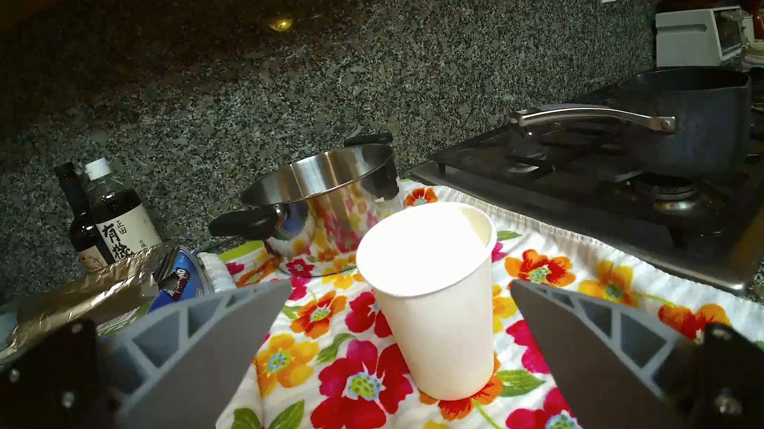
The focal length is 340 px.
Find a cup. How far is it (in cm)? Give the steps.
Location: (423, 260)
Opposite edges: (423, 392), (427, 204)
Span in the image = sqrt((427 - 423)**2 + (392 - 204)**2) = 188 px
Physical span ~ 12.4 cm
Distance = focal length * physical span / span in the image = 340 * 12.4 / 188 = 22.4 cm
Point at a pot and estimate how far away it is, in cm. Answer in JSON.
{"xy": [313, 209], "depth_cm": 33.6}
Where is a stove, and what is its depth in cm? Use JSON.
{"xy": [567, 175], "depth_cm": 43.6}
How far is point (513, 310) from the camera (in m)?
0.269
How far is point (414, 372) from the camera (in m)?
0.212
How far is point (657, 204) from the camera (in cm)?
32.9
